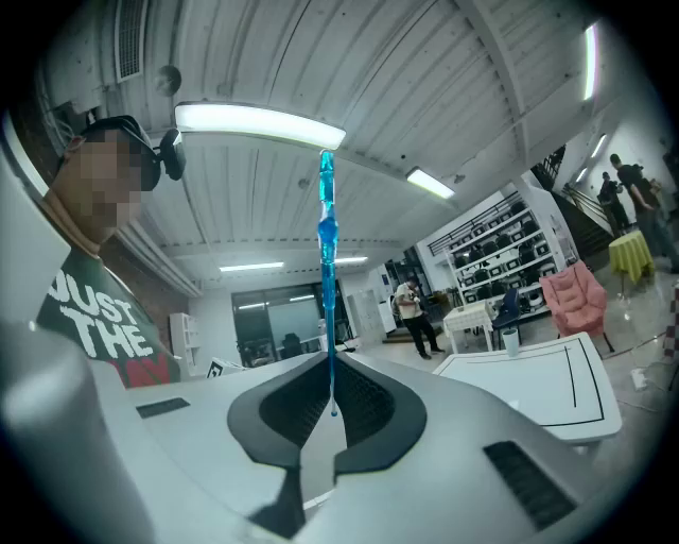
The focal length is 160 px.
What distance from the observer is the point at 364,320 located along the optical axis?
5081 mm

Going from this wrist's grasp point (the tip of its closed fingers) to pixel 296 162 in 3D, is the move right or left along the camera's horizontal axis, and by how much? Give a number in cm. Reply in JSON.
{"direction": "left", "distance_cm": 45.5}

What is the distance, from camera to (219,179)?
1.40 meters

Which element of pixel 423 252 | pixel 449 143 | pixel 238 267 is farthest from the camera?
pixel 423 252

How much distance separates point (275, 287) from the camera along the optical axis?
15.526ft

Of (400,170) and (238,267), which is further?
(238,267)

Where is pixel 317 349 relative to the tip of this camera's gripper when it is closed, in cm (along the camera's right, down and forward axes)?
(-60.7, 228.7, 451.6)

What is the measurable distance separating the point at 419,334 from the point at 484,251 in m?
2.19

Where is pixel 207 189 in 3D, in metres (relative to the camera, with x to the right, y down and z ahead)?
(-1.527, -0.973, 1.445)

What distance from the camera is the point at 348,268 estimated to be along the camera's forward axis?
17.159 ft

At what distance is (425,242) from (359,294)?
4.50m

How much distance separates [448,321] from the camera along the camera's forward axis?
2.02 m

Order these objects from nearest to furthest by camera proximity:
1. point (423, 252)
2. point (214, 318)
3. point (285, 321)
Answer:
1. point (214, 318)
2. point (285, 321)
3. point (423, 252)

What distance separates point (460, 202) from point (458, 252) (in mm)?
1168

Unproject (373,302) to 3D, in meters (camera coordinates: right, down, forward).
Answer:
(1.269, 1.039, 5.491)

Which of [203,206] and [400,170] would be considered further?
[400,170]

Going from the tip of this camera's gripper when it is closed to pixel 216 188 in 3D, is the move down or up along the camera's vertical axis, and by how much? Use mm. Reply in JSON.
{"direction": "up", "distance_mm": 1043}

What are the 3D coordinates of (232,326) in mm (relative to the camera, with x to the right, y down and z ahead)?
(-2791, 1437, 3708)

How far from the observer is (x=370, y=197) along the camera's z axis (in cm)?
247.1

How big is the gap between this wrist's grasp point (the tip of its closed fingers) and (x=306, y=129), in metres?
1.39

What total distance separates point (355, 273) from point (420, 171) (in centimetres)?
435.9

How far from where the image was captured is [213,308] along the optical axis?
11.823ft

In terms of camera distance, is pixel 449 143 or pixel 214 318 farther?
pixel 214 318

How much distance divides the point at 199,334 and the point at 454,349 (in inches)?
213.17

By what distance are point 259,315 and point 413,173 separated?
4754mm

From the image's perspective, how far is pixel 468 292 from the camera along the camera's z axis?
2.92m

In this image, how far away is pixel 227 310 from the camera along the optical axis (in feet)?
12.40
